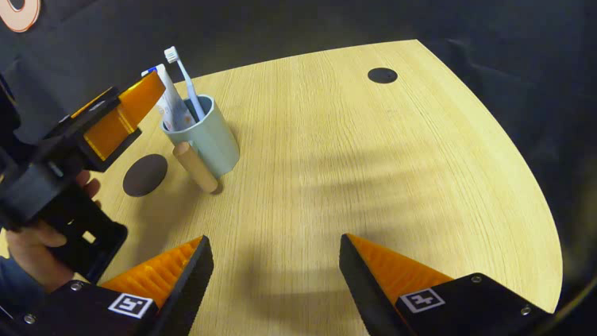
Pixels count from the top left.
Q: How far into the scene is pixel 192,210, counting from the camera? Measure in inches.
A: 11.6 in
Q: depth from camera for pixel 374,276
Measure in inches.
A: 4.2 in
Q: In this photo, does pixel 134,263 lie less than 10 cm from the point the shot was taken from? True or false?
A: false
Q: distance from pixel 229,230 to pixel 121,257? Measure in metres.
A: 0.163 m
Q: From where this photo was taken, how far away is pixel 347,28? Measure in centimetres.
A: 41.5 cm
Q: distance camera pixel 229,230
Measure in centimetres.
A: 26.8 cm
